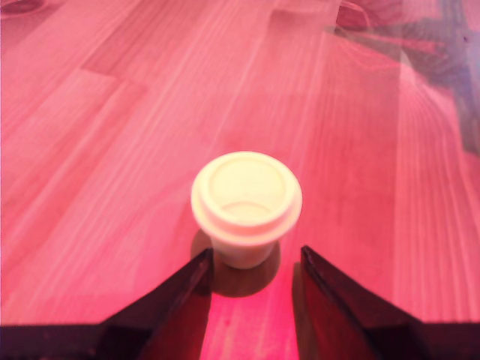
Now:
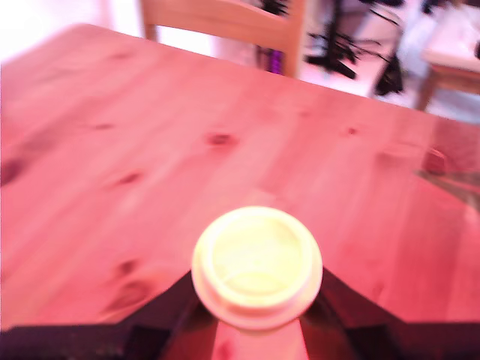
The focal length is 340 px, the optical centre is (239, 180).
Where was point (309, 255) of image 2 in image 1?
moved
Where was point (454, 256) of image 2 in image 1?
[392, 129]
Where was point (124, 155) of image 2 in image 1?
out of view
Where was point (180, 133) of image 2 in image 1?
out of view
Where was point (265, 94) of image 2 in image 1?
out of view
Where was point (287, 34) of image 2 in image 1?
out of view
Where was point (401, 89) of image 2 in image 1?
hidden
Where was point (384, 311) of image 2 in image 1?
on the gripper
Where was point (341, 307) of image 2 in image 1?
on the gripper
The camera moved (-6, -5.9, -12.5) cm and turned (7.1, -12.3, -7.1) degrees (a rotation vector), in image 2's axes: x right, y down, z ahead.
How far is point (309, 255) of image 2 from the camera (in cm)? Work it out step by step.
In image 1: it moved, so can't triangulate
Estimated depth ≈ 8.9 cm
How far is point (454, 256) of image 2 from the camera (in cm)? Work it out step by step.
In image 1: (392, 129)
Lens distortion: small
Without the rotation = (392, 129) rotated by (-7.1, 12.3, 7.1) degrees = (492, 194)
Disparity in y = 194 − 256 = -62 px
Pixels from centre = 194 − 180 = 14 px
Depth = (focal length × move down − pixels from centre × move ahead) / disparity = (340 × (-5.9) − 14 × (-12.5)) / (-62) = (-2006 − (-175)) / (-62) = -1831 / (-62) = 29.5 cm
